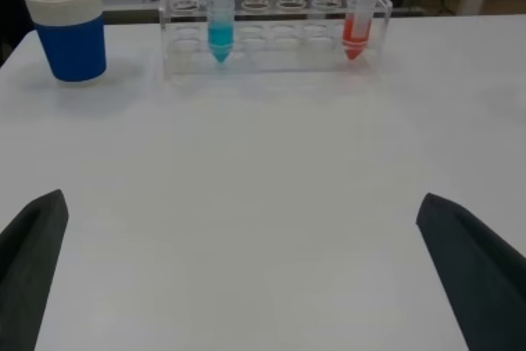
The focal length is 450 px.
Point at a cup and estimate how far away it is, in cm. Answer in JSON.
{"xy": [63, 2], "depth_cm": 41.5}
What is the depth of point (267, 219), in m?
0.326
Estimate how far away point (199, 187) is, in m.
0.355
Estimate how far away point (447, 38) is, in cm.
56.4
